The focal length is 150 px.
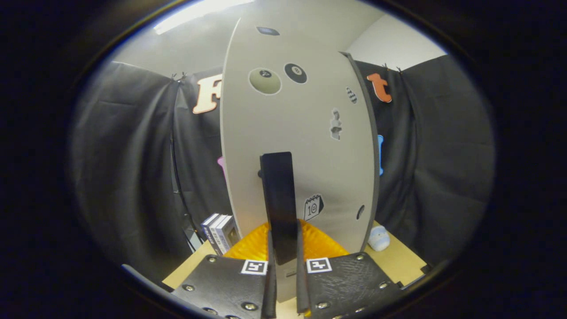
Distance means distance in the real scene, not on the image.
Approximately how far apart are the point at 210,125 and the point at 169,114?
0.36 m

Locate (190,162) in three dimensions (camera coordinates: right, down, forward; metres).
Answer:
(-0.570, -0.020, 0.726)

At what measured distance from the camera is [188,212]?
0.77 m

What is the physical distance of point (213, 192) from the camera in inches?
29.41

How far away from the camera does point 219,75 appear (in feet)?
2.11

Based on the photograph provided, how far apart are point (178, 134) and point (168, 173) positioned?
11.67 inches

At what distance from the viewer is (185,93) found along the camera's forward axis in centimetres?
65.9

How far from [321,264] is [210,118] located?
84.8cm

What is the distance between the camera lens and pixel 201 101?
2.187 ft

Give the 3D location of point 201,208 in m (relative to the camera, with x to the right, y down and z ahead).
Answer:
(-0.532, 0.314, 0.763)

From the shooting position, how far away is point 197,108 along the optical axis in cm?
67.3

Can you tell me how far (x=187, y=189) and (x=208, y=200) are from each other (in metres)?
0.17

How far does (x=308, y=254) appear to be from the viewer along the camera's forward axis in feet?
0.27

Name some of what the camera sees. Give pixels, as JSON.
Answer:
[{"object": "worktop", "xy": [398, 261]}]

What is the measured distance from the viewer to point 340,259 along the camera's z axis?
0.07m
